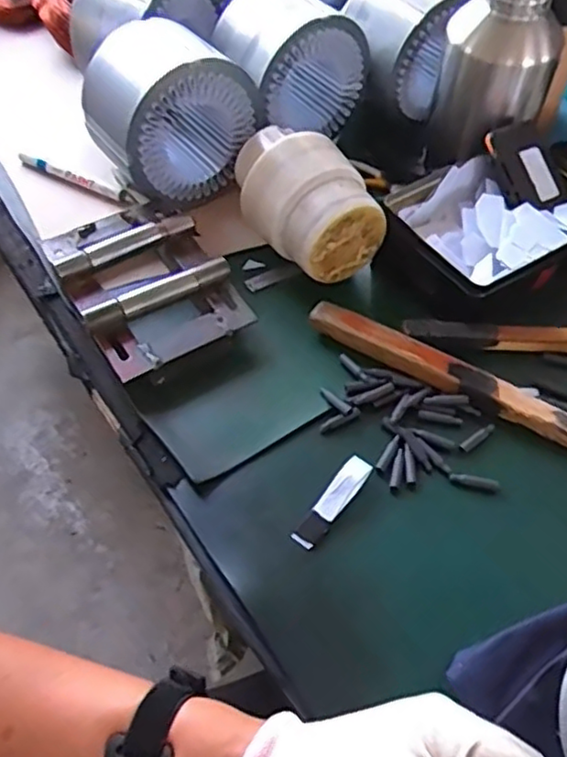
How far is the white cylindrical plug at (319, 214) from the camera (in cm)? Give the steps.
Opposite edges: (247, 141), (370, 262)
Real size ~ 16.6 cm
Size in the image = sqrt((370 - 247)**2 + (262 - 141)**2) = 173 px
Focal length ~ 660 px
Depth = focal length * real size / size in the image = 660 * 16.6 / 173 = 63.3 cm
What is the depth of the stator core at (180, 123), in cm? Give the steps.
Opposite edges: (83, 71), (231, 177)
Real size ~ 19.0 cm
Size in the image = sqrt((231 - 83)**2 + (177 - 71)**2) = 182 px
Depth = focal length * real size / size in the image = 660 * 19.0 / 182 = 68.9 cm
